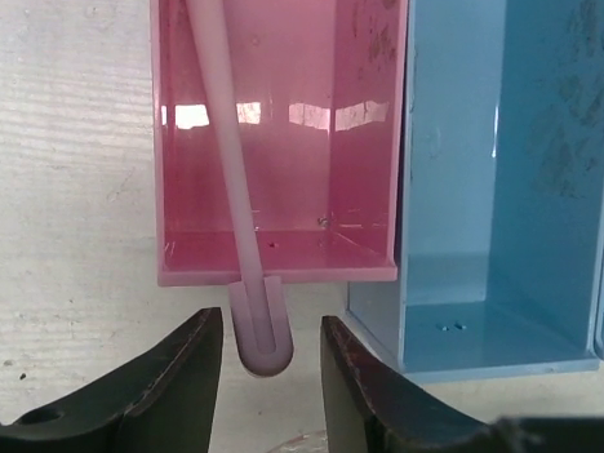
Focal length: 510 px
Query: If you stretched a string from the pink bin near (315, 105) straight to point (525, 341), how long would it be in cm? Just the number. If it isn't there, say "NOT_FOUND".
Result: 12.8
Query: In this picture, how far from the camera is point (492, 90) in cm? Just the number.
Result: 23.6
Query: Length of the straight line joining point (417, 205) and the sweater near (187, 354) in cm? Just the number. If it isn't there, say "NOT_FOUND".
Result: NOT_FOUND
